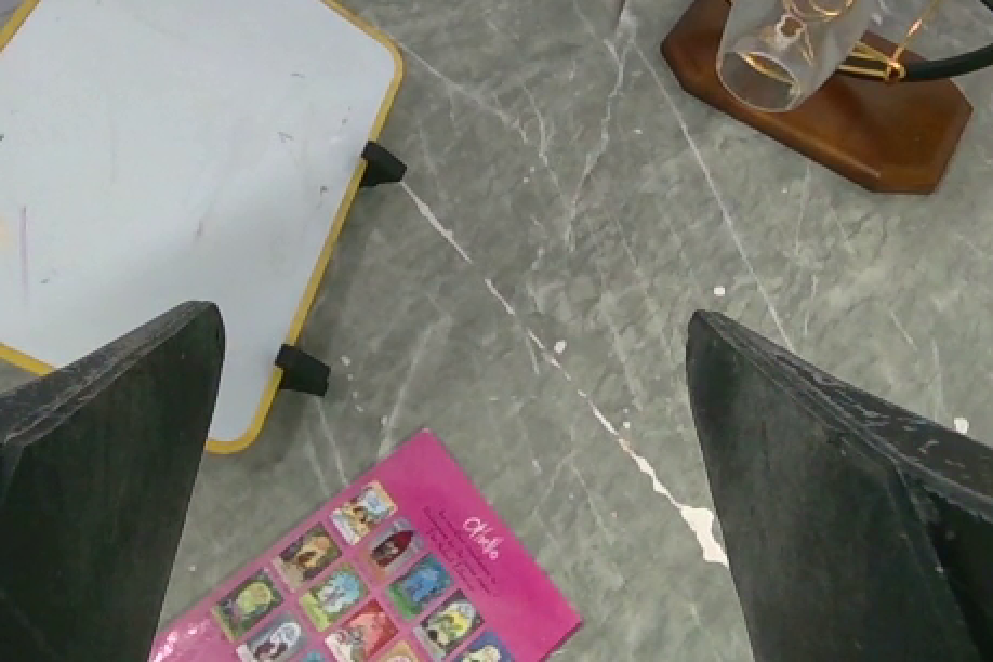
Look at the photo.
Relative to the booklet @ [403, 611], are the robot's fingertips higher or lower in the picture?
higher
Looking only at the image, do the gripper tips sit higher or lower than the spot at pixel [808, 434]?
higher
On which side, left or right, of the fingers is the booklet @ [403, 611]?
left
